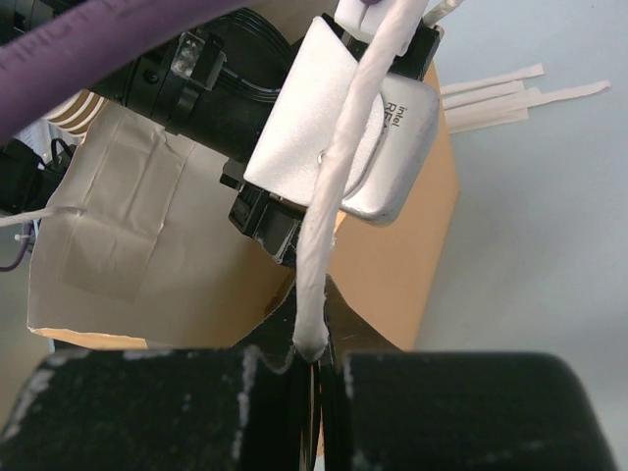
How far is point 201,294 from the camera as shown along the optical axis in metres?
0.24

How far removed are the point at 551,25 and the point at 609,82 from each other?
85mm

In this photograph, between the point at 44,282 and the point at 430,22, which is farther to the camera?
the point at 44,282

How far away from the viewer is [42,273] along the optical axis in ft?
0.67

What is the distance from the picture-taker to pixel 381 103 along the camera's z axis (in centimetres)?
11.0

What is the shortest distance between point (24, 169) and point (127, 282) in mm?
372

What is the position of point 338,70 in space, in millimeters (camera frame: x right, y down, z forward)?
(6, -48, 110)

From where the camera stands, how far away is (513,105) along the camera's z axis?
0.37 m

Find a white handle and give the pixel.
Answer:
[329,235]

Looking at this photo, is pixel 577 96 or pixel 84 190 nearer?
pixel 84 190

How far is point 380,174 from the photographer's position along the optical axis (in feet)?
0.36

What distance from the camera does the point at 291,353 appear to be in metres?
0.07

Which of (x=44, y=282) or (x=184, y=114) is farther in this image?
(x=44, y=282)

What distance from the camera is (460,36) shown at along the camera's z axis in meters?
0.41

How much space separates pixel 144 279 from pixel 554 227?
325 mm

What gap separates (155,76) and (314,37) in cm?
8.0

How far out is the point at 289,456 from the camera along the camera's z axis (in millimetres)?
64

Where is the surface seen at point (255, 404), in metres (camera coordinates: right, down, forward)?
(-0.006, 0.016, 0.037)
